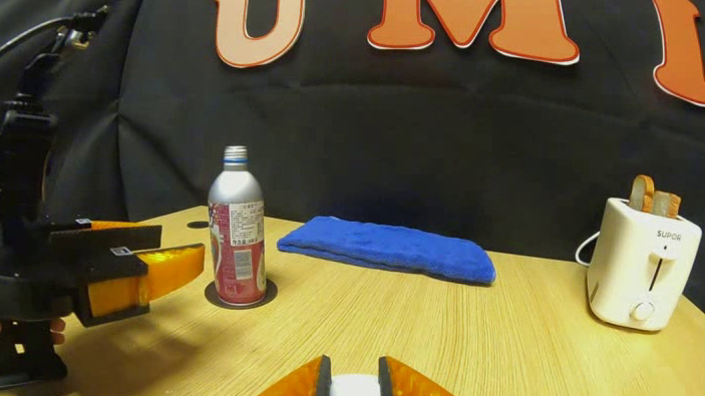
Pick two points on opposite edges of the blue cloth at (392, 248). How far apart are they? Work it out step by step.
Actual span ≈ 37.4 cm
Edges: (291, 232), (493, 264)
Span in the image = √((493 - 291)² + (264 - 232)²) = 205 px
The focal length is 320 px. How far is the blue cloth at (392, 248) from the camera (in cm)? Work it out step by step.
Distance = focal length · actual span / span in the image = 320 · 37.4 / 205 = 58.4 cm
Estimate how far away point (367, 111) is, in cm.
58.9
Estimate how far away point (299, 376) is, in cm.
12.6
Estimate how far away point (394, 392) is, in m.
0.112
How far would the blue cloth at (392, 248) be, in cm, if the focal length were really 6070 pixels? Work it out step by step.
Distance = focal length · actual span / span in the image = 6070 · 37.4 / 205 = 1107.4 cm
